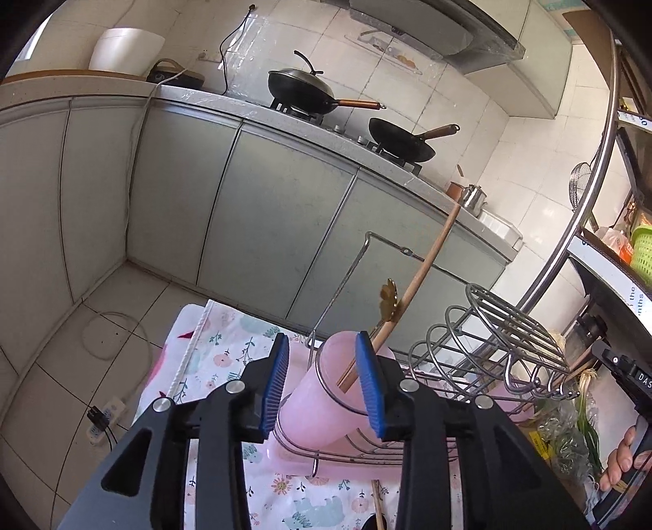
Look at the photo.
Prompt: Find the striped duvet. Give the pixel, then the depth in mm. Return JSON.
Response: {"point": null, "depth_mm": null}

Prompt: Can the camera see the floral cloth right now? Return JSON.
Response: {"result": true}

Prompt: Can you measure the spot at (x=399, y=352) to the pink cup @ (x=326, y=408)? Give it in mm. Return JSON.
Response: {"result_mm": 1107}

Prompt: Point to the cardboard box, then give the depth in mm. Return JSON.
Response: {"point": null, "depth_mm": null}

